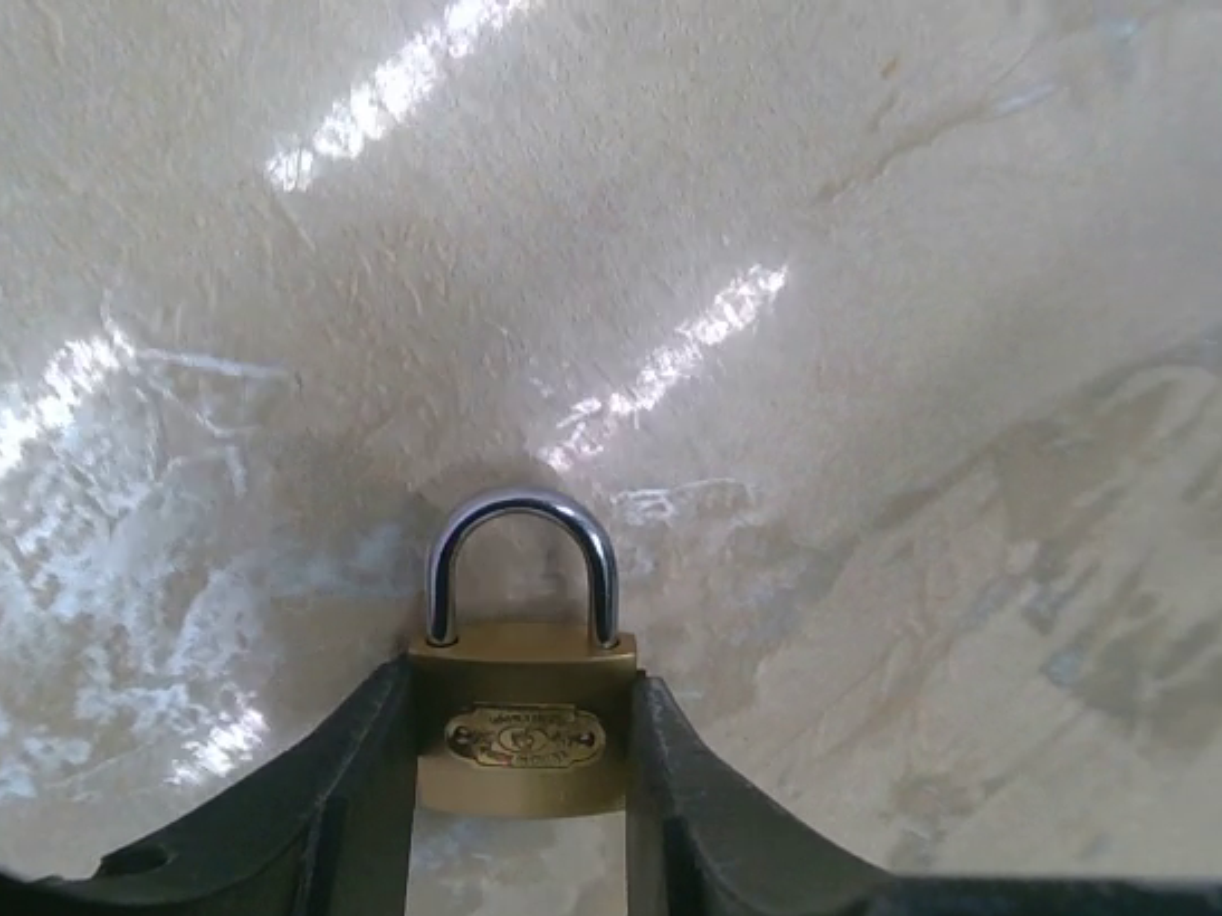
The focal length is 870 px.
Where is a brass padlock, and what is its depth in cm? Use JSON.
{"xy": [523, 702], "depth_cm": 14.2}
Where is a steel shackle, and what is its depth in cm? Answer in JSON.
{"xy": [508, 501], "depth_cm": 13.9}
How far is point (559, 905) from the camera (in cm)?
17.5
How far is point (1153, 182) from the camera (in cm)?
15.3
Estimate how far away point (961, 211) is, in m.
0.15
